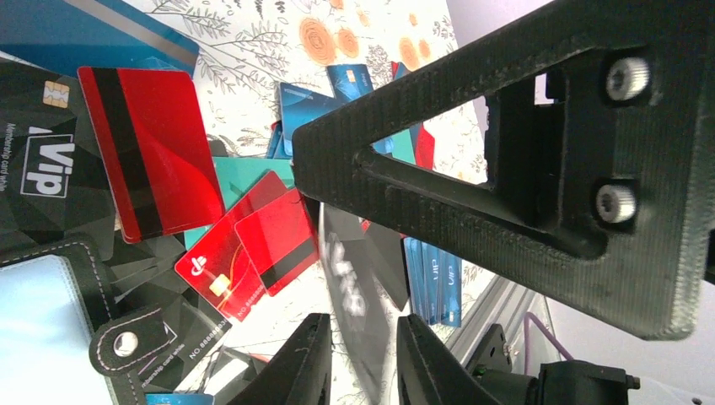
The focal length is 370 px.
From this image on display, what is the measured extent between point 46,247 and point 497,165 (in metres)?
0.185

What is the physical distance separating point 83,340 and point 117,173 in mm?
77

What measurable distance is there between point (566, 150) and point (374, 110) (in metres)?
0.040

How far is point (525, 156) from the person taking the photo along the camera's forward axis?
129 millimetres

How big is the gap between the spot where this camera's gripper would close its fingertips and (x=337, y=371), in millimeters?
197

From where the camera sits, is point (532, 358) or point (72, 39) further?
point (532, 358)

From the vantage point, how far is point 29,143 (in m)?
0.155

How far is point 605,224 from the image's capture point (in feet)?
0.219

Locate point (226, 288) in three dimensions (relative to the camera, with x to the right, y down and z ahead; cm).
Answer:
(-7.7, 5.1, 21.1)

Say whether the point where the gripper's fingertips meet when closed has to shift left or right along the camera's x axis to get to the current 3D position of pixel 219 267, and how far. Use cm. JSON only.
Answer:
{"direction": "left", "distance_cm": 8.2}

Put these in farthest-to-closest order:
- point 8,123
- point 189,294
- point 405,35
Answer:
point 405,35 → point 189,294 → point 8,123

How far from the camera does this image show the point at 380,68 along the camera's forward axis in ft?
1.196

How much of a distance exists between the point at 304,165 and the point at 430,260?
0.314m

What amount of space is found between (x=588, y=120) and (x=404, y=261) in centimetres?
29.0

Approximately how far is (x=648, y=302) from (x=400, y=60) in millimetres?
373

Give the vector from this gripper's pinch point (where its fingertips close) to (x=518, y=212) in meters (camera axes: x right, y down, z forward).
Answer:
(0.056, -0.030, 0.038)

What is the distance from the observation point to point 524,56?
0.216 feet

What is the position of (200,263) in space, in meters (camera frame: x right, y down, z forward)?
(-0.088, 0.034, 0.201)

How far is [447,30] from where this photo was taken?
1.637ft

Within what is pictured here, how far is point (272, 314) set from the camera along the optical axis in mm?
235

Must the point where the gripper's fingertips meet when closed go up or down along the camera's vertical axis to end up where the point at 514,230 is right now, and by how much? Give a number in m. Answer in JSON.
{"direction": "up", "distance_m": 0.028}

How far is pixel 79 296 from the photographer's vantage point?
6.13 inches

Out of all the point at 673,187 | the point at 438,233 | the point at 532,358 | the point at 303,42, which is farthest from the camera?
the point at 532,358

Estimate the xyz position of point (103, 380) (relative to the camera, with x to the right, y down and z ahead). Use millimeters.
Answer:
(-111, 78, 156)

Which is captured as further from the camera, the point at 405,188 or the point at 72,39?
the point at 72,39

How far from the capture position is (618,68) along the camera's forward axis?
61mm
